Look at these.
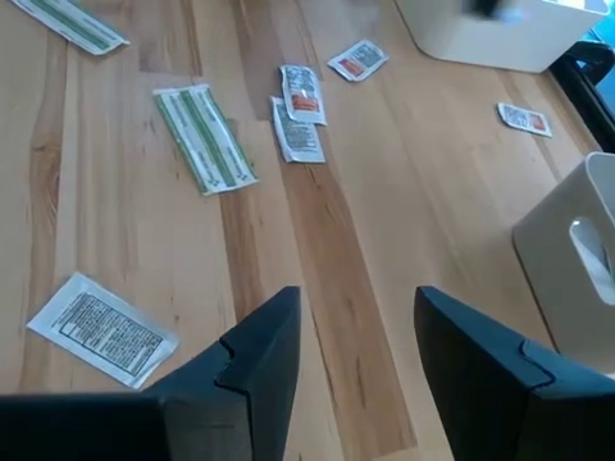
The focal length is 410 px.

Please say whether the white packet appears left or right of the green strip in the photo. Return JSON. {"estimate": "left"}
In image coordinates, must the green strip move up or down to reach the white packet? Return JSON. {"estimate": "down"}
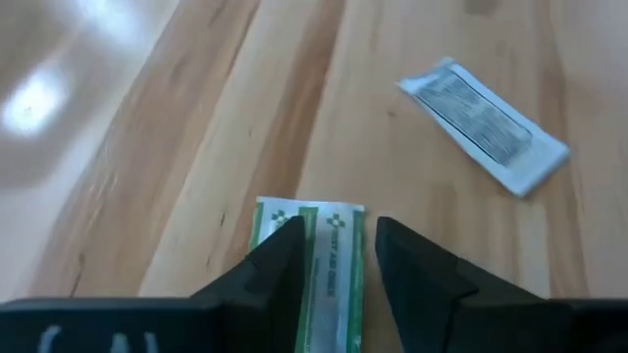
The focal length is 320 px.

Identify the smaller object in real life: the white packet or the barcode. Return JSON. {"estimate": "barcode"}
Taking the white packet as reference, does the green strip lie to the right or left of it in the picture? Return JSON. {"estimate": "left"}
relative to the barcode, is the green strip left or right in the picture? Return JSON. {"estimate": "left"}
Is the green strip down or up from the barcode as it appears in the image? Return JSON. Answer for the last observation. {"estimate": "down"}
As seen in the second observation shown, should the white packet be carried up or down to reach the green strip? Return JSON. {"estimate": "down"}
